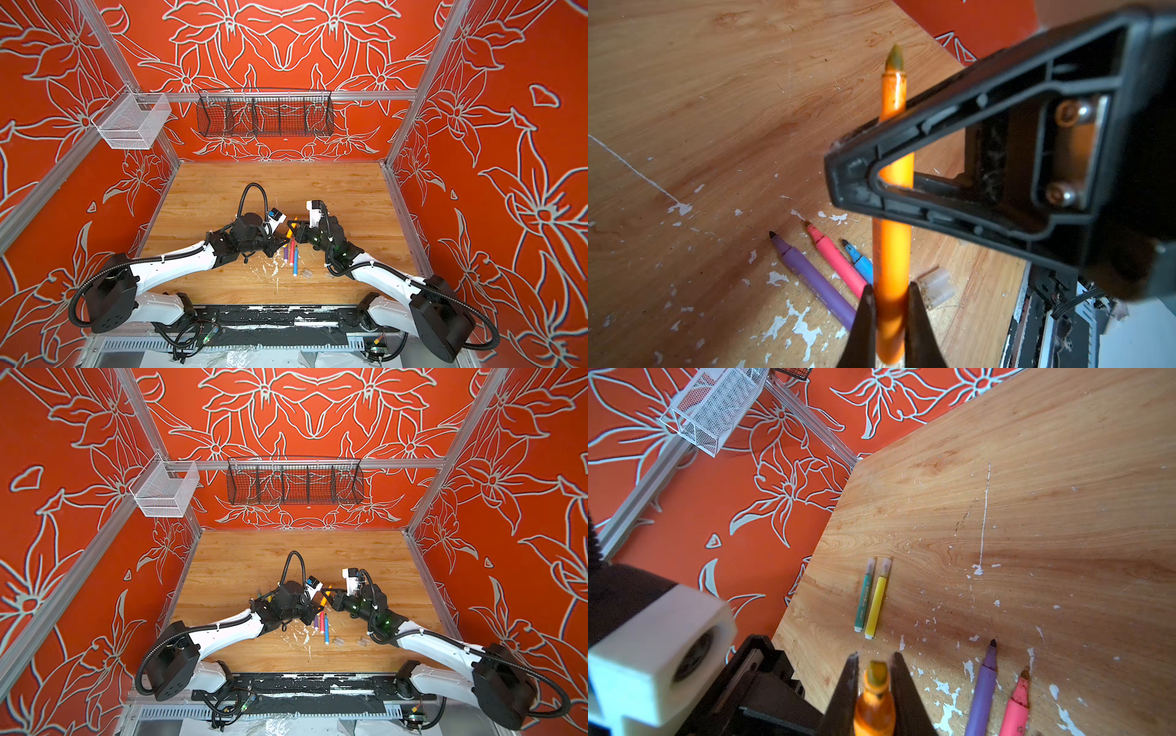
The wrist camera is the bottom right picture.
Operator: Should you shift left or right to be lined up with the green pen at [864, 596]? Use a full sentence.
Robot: Relative to the gripper, the green pen at [864, 596] is on the left.
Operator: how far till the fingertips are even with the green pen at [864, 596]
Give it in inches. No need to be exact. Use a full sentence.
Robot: Counting only the direction the gripper points, the green pen at [864, 596] is ahead of the jaw tips by 10 in.
